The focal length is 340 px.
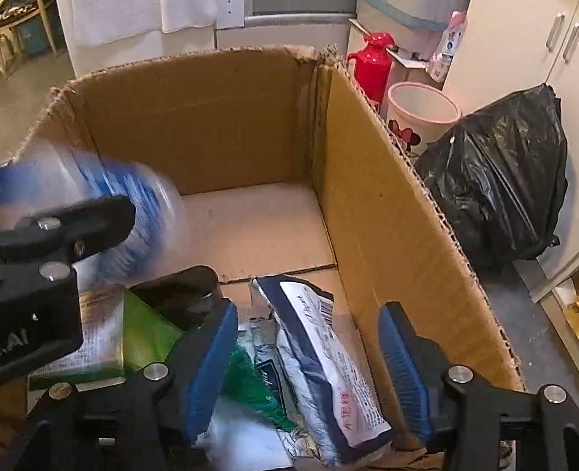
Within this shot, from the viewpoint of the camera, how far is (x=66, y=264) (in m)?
0.072

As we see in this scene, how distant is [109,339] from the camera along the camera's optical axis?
5.26 inches

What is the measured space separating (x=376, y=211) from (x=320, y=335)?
0.080 metres

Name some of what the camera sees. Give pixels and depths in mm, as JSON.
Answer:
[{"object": "open brown cardboard box", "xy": [254, 136], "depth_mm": 288}, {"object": "blue-and-white foil pouch", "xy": [336, 373], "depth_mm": 160}]

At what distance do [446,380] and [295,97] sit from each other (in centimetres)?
24.4

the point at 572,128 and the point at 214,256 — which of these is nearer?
the point at 214,256

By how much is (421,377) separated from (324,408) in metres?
0.086

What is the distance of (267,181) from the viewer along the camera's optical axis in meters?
0.333

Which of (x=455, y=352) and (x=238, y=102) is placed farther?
(x=238, y=102)

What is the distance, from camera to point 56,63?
1604 millimetres

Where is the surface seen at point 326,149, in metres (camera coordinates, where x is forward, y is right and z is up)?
(0.274, 0.030, 0.071)

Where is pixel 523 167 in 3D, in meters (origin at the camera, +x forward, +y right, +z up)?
(0.585, 0.495, 0.140)

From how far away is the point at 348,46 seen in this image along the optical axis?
133.1 cm

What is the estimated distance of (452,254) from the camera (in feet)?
0.420

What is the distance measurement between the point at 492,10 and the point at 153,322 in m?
1.006

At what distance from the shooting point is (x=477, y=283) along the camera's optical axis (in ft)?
0.389

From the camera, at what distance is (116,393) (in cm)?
7.0

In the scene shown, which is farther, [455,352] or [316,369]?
[316,369]
